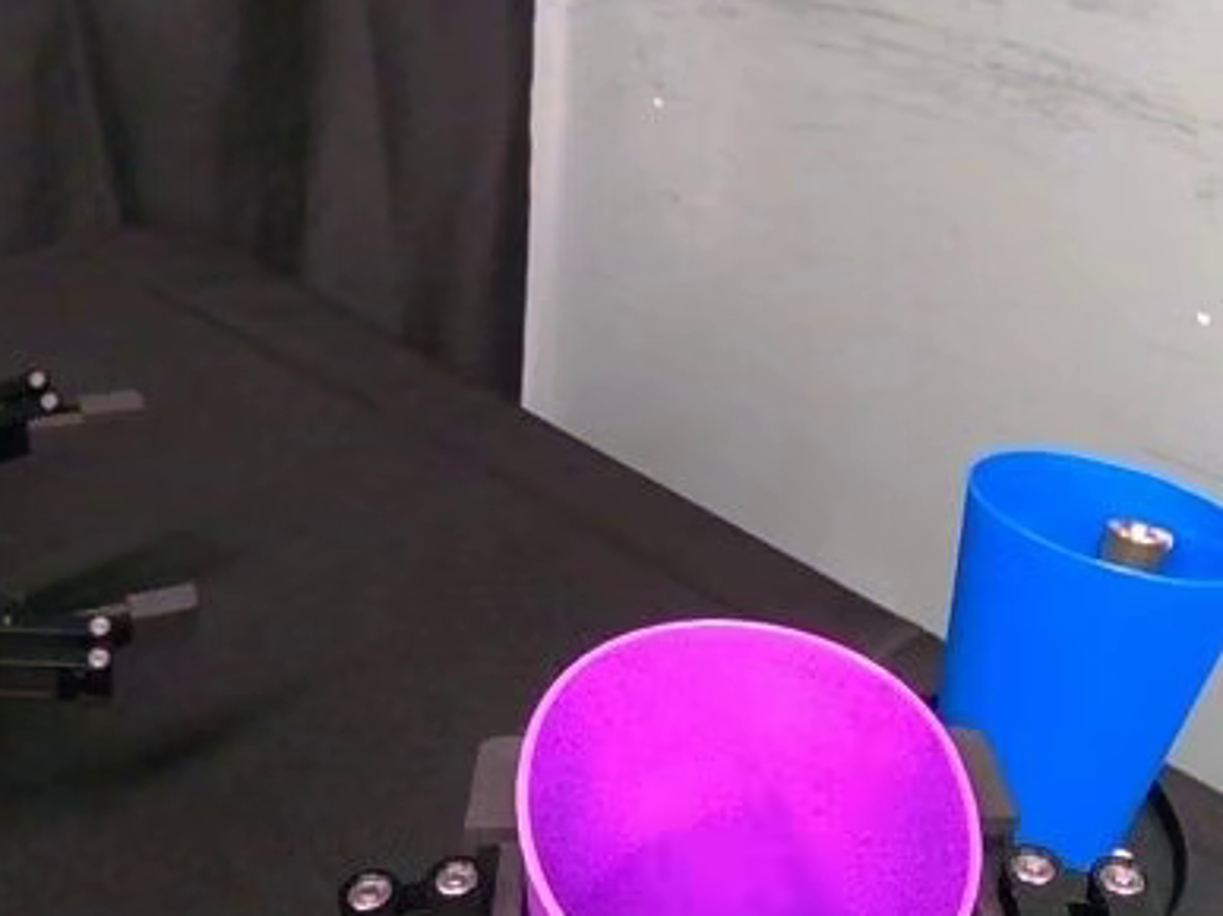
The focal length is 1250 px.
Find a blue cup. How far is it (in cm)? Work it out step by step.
Pixel: (1079, 658)
Edges: (956, 585), (1190, 710)
Span in the image = sqrt((1190 - 956)^2 + (710 - 585)^2) = 265 px
Actual span: about 5.3 cm
Depth = focal length * actual span / span in the image = 1250 * 5.3 / 265 = 25.0 cm
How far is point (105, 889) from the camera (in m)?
0.38
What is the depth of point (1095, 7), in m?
0.66
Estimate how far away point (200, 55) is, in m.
0.80
